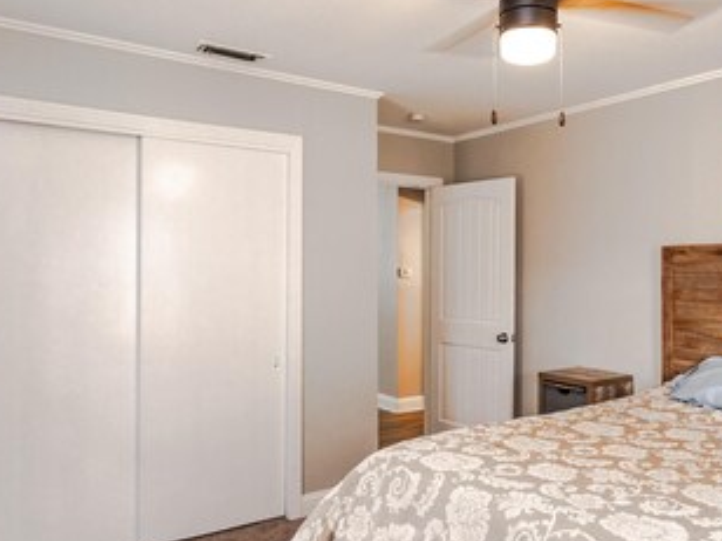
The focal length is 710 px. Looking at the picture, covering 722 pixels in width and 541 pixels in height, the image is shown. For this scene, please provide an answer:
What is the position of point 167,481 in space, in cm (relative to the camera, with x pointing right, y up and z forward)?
(-97, -107, 362)

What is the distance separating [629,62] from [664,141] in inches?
24.5

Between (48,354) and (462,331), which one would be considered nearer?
(48,354)

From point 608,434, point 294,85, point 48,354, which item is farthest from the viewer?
point 294,85

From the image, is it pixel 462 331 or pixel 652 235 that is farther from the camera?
pixel 462 331

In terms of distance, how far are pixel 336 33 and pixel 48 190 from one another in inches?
58.6

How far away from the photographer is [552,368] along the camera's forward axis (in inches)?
182

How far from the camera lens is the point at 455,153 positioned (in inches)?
217

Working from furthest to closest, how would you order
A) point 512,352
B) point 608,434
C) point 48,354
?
point 512,352
point 48,354
point 608,434

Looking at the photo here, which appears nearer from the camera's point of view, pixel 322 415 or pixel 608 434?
pixel 608 434

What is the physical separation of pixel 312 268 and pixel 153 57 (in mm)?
1332

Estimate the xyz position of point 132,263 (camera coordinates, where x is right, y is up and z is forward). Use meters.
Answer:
(-1.10, 0.03, 3.54)

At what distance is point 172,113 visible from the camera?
3623mm

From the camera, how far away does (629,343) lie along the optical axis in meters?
4.08

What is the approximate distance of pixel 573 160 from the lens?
4499mm

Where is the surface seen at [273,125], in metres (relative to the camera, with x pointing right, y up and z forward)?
(-0.46, 0.78, 3.92)

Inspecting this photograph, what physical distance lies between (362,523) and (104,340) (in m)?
1.76

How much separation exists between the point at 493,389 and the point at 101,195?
9.30 ft

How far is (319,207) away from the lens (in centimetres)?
405

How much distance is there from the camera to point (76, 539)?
11.2ft

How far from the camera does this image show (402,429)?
20.3 feet

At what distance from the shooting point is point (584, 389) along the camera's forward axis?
3.87 m

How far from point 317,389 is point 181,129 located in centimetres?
157
